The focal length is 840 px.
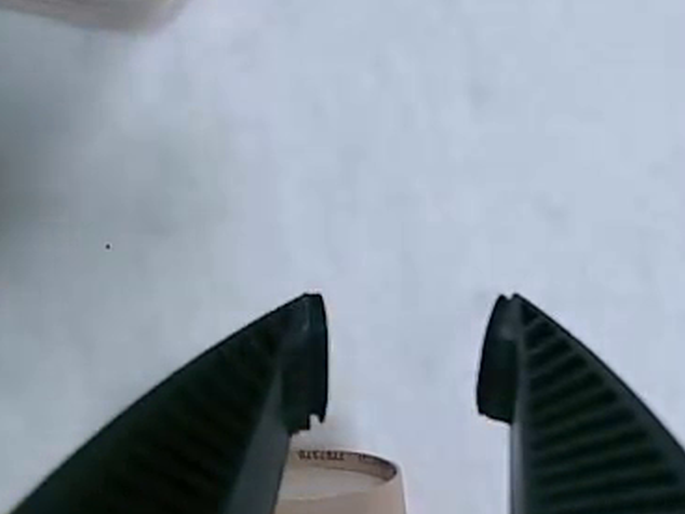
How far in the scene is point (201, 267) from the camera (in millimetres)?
216

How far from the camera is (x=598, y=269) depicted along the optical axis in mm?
216

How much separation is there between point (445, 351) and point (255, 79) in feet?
0.278

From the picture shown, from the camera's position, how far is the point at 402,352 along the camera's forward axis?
21.9 cm

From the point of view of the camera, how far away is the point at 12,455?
8.71 inches

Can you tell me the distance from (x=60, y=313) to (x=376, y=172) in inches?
3.46

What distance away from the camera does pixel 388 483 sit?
0.622 ft

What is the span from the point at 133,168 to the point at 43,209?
0.025 meters

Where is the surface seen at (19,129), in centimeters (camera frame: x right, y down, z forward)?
(-8.1, -3.2, 21.2)

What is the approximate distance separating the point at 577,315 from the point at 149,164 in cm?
11.6

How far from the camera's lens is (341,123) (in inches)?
8.35

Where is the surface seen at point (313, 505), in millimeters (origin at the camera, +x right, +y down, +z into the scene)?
(-6, 50, 173)

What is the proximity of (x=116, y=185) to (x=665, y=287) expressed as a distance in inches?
5.60

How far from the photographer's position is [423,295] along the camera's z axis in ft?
0.712

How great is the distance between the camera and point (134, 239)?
0.706 ft

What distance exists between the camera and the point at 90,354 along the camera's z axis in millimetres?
218

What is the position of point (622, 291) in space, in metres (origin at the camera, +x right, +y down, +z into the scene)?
(0.072, 0.009, 0.217)

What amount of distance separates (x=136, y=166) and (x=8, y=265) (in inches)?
1.61
